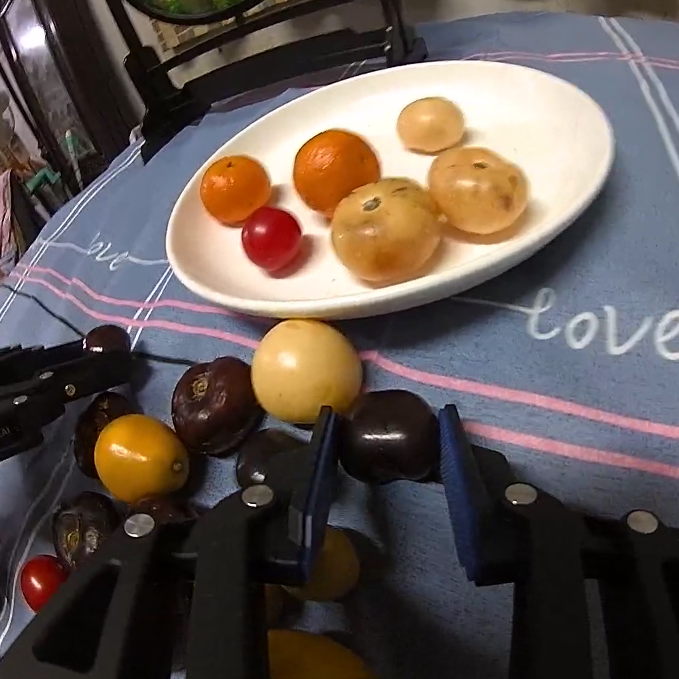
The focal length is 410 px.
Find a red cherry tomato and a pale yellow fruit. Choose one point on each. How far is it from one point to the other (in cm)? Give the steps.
Red cherry tomato: pixel (272, 238), depth ≈ 17.8 cm
Pale yellow fruit: pixel (307, 370), depth ≈ 12.9 cm
Offset in the image plane ≈ 5.9 cm
Depth offset = 17.8 − 12.9 = 4.9 cm
Straight-line distance = √(offset in the image plane² + depth offset²) = √(5.9² + 4.9²) = 7.7 cm
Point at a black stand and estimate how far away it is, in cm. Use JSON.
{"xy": [308, 52], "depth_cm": 36.7}
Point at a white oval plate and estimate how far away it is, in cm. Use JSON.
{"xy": [556, 101], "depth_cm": 20.7}
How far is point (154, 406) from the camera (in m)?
0.17
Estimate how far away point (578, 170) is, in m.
0.17
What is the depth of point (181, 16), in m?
0.34
